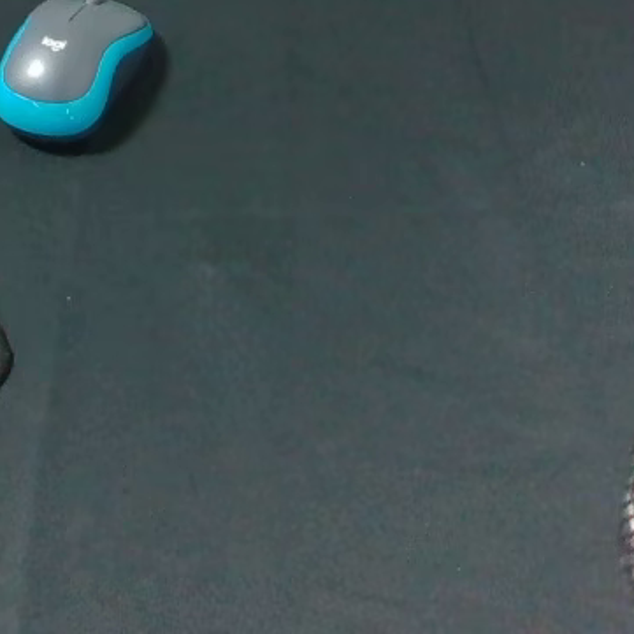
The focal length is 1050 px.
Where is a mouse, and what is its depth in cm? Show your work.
Pixel: (76, 53)
Edge pixels: (16, 35), (117, 96)
Apparent size = √((117 − 16)² + (96 − 35)²) = 118 px
Actual size ≈ 5.6 cm
Depth = focal length × actual size ÷ apparent size = 1050 × 5.6 ÷ 118 = 49.8 cm
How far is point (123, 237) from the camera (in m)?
0.469
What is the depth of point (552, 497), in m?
0.385
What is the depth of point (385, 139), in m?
0.504
